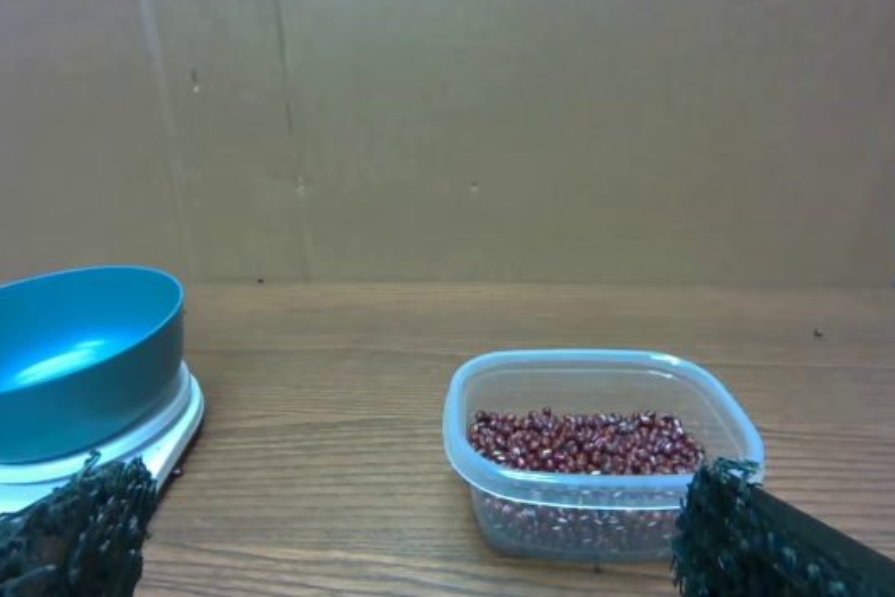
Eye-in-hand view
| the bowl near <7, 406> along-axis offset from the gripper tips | 157mm |
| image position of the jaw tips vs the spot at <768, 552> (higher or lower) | higher |
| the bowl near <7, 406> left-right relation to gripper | left |
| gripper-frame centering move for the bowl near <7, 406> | left by 216mm; down by 99mm |
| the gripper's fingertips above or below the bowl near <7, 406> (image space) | below |
